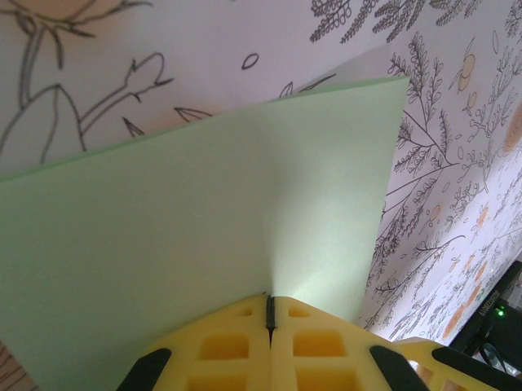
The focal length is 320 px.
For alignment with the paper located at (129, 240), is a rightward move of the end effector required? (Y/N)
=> N
